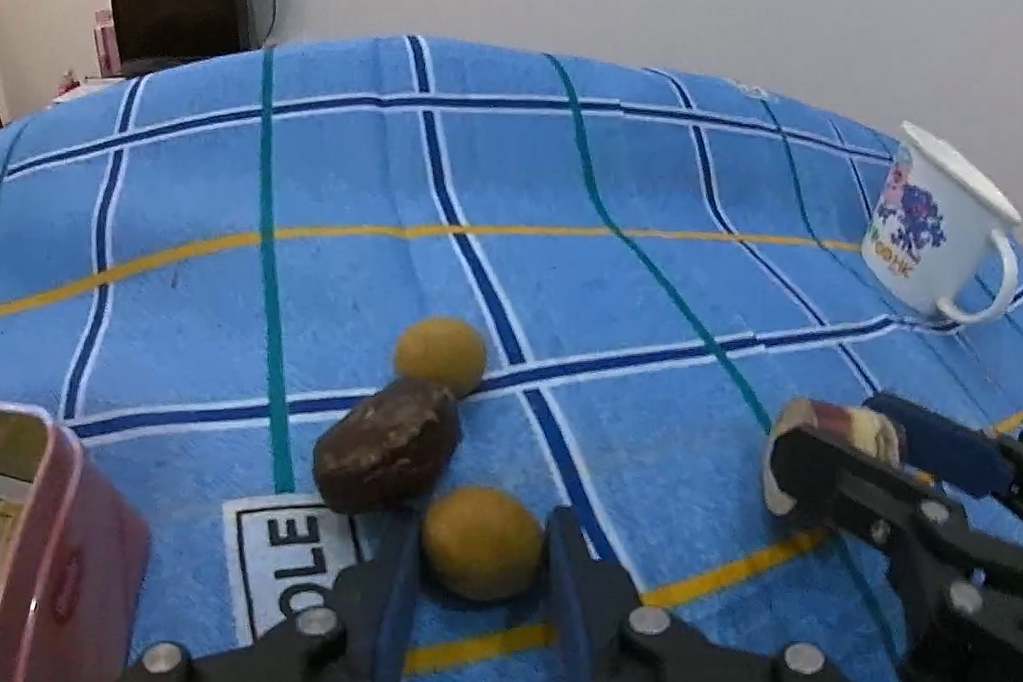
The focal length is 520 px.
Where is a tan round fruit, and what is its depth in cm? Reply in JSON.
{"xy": [481, 541], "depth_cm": 10.7}
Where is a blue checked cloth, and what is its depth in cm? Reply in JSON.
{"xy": [420, 177], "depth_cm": 22.0}
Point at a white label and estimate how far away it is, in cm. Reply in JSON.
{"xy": [288, 545], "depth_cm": 12.0}
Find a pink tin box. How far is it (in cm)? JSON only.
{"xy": [71, 530], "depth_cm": 8.0}
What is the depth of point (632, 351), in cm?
17.8
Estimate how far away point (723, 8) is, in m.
0.81
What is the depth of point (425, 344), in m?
0.15
